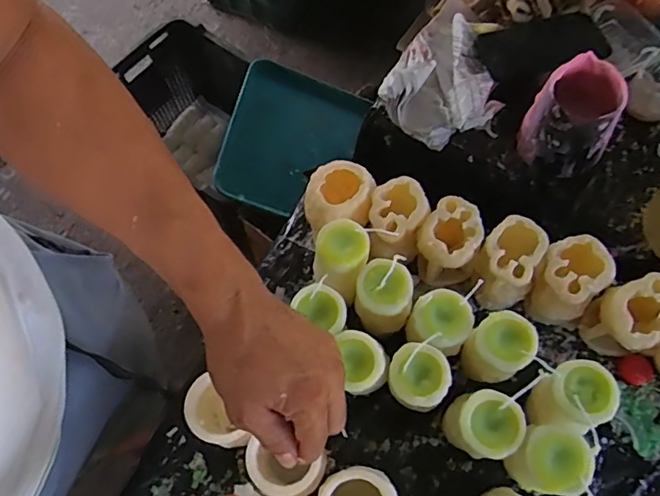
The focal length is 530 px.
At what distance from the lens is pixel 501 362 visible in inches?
18.03

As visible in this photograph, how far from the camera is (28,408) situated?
331 mm

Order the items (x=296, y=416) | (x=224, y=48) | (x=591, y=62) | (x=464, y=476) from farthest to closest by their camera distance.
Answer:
(x=224, y=48) > (x=591, y=62) > (x=464, y=476) > (x=296, y=416)

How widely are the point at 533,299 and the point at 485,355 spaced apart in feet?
0.43

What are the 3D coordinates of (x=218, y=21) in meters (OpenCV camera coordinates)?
(-0.395, -0.804, 1.900)

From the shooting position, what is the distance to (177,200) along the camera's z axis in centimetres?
36.4

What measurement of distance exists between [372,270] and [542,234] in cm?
18.0

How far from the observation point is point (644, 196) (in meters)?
0.64

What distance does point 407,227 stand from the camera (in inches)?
21.40

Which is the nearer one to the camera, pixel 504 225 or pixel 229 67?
pixel 504 225

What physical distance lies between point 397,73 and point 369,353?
38.3 centimetres

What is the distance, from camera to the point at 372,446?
53.2 centimetres

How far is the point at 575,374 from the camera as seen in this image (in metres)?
0.45

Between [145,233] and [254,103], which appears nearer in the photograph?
[145,233]

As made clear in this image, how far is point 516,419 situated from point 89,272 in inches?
15.61

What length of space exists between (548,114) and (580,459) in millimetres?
351

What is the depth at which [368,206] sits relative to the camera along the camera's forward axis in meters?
0.56

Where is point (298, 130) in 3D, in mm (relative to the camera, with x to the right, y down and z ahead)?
(-72, -267, 1211)

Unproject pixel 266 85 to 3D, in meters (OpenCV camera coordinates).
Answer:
(-0.148, -0.379, 1.247)

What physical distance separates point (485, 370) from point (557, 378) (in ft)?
0.21

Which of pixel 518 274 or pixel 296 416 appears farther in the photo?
pixel 518 274

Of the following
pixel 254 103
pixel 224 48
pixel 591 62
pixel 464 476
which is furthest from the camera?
pixel 224 48

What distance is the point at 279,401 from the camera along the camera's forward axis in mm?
351
